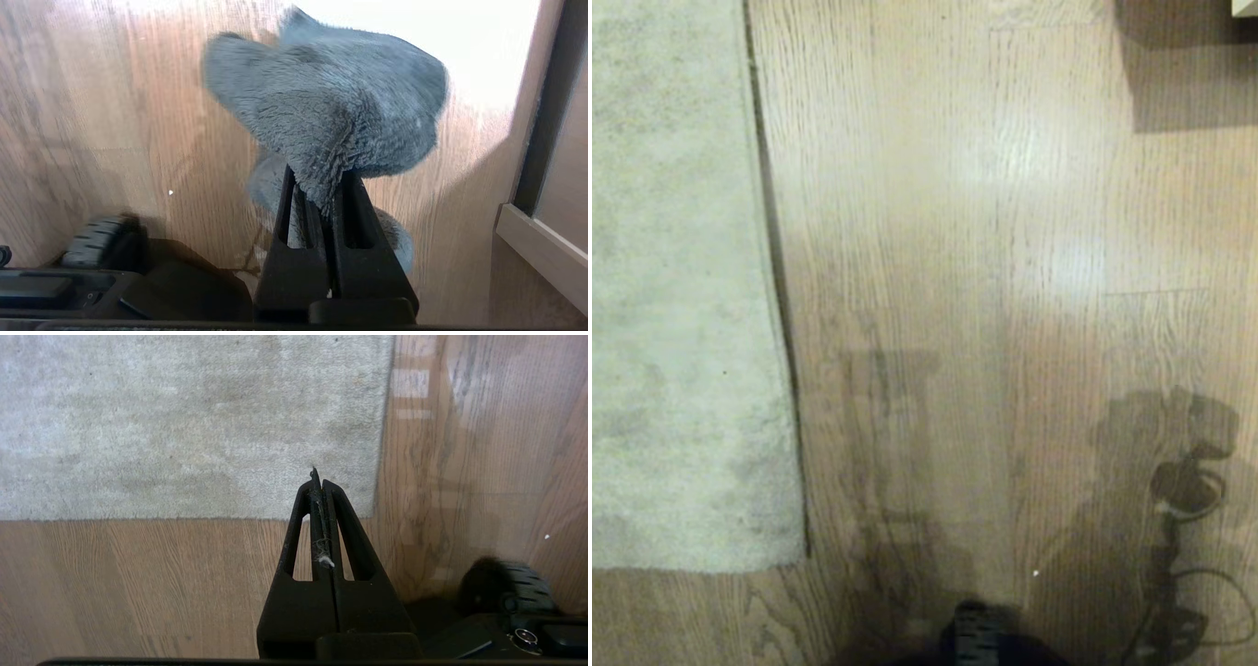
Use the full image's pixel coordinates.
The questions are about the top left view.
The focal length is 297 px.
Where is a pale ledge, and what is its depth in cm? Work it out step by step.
Location: (538, 249)
Endpoints: (537, 270), (566, 238)
Apparent span = √((566 − 537)² + (270 − 238)²) = 43 px
Physical span ≈ 6.2 cm
Depth = focal length × physical span ÷ apparent span = 297 × 6.2 ÷ 43 = 42.8 cm
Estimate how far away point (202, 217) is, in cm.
53.4
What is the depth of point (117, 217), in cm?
48.9
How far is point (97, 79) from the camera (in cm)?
45.4
